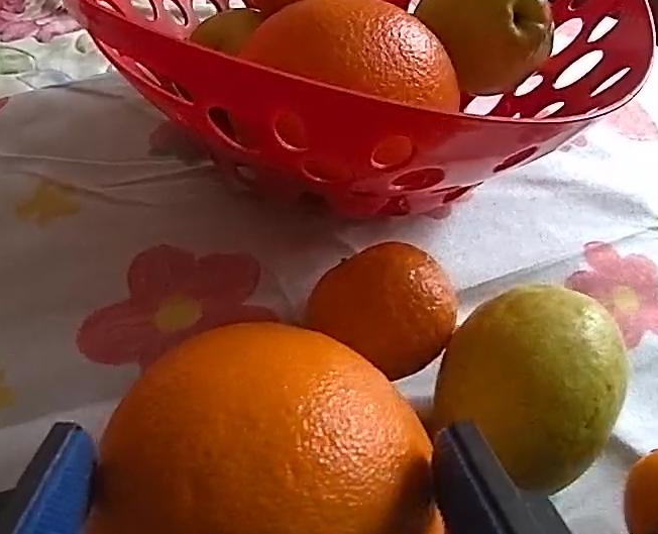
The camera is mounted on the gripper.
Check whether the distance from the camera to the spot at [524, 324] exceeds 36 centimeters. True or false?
False
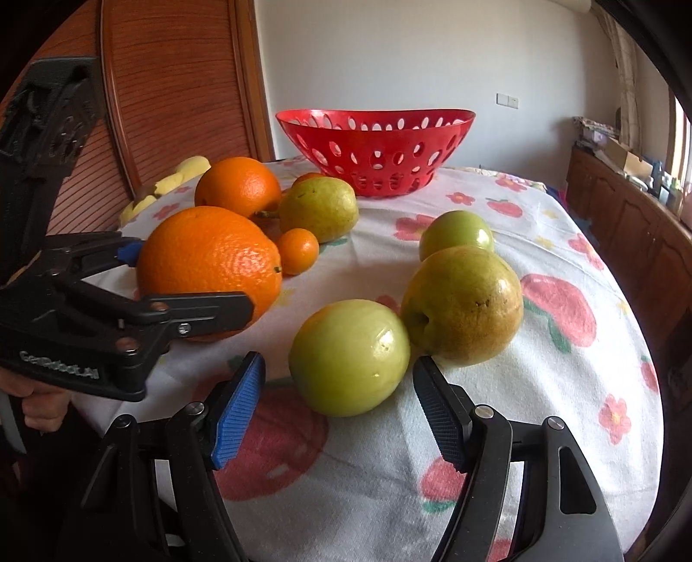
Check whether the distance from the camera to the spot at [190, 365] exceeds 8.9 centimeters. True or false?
True
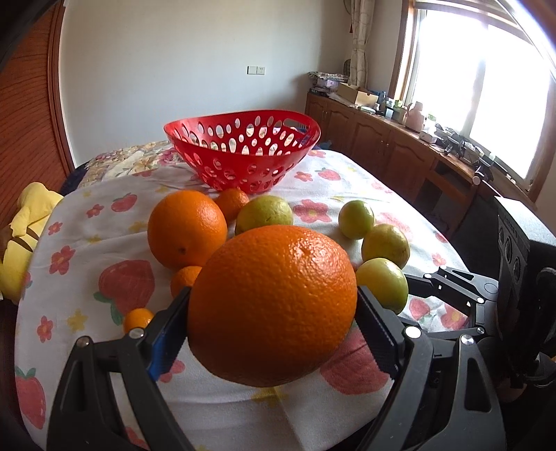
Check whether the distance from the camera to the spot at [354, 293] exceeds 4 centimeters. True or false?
True
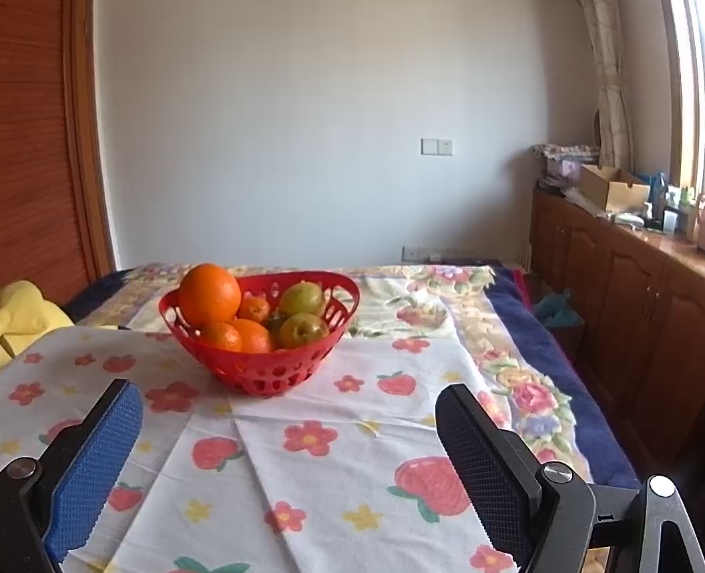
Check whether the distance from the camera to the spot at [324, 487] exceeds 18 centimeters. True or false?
True
